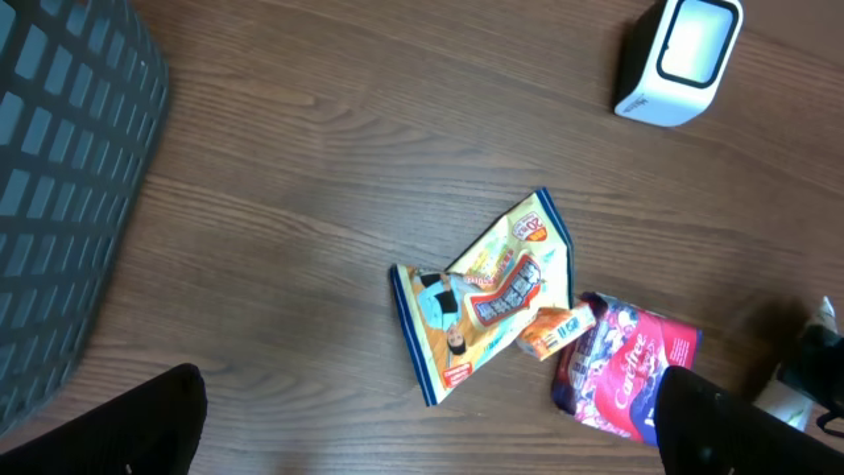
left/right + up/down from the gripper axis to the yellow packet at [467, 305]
Right: 42 mm, down: 171 mm
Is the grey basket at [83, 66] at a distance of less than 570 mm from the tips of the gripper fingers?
Yes
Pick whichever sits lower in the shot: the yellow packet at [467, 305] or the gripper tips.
The gripper tips
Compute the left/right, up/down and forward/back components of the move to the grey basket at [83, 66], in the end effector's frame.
Left: 219 mm, up: 52 mm, forward: 222 mm
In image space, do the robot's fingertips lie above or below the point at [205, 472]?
Above
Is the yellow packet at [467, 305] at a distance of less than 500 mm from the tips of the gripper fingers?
Yes
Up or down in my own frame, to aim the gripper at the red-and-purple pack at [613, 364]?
Down
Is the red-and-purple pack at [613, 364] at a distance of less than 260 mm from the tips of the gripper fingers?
No
